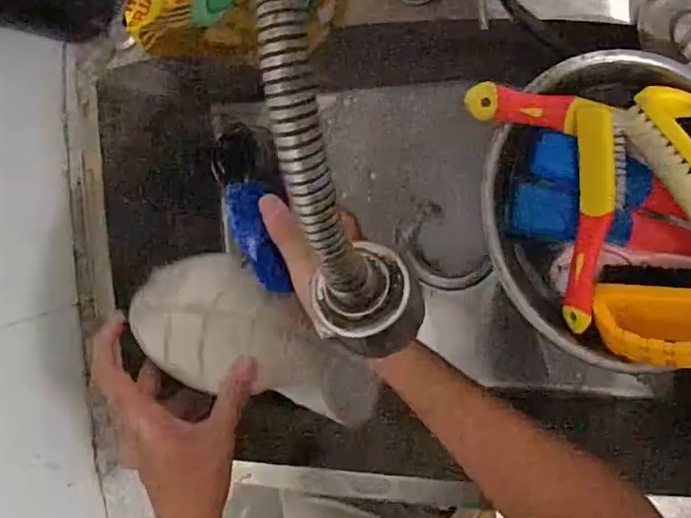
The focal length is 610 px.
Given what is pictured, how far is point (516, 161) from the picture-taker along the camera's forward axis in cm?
40.2

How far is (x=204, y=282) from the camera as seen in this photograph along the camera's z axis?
0.42 metres

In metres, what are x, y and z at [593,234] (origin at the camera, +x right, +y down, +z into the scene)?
(0.160, -0.022, 0.373)

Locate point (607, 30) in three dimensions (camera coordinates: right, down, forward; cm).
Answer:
(19.6, -18.0, 40.6)

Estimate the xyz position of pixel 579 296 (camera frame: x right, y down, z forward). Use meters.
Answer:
(0.154, 0.018, 0.379)

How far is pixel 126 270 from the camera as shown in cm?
52.4

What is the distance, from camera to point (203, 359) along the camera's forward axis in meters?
0.41

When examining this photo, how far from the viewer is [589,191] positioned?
0.38 meters

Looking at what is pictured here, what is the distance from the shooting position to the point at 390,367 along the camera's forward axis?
0.41 m

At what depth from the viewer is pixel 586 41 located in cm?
40.8

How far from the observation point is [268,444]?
0.64 meters

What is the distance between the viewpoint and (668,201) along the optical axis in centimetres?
38.1
